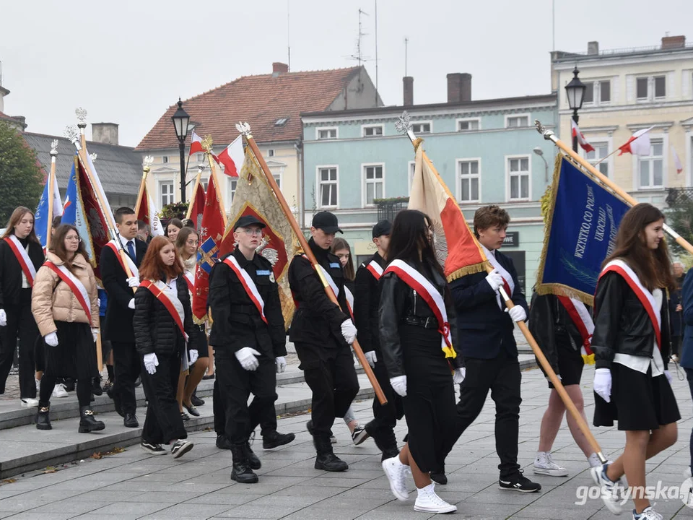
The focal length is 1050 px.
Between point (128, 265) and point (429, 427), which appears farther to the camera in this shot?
point (128, 265)

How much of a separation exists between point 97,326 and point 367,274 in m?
2.95

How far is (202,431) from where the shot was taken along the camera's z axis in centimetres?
1060

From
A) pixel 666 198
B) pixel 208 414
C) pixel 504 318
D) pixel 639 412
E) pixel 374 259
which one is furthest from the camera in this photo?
pixel 666 198

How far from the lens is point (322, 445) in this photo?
817 cm

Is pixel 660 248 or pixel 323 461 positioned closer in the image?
pixel 660 248

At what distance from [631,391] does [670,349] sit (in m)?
0.42

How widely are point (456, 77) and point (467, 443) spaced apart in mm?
42560

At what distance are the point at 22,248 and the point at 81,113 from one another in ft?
5.65

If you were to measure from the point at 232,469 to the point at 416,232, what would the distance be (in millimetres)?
2457

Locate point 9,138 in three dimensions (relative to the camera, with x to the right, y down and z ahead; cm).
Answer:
(-1518, -547, 4708)

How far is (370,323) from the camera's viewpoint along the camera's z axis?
8785mm

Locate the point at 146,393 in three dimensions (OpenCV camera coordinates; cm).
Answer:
(-168, 113, 881)

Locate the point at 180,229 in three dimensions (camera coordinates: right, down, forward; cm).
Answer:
(-185, -34, 1170)

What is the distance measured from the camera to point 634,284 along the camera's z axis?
605cm

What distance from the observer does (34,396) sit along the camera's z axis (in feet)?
34.5

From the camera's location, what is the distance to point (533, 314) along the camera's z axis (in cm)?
751

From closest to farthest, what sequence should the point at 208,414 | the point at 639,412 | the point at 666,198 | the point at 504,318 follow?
the point at 639,412 → the point at 504,318 → the point at 208,414 → the point at 666,198

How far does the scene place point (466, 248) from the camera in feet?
24.2

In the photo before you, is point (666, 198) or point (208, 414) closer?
point (208, 414)

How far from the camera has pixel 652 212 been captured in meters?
6.17

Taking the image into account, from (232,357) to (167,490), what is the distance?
1.07 m

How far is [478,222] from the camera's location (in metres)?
7.43
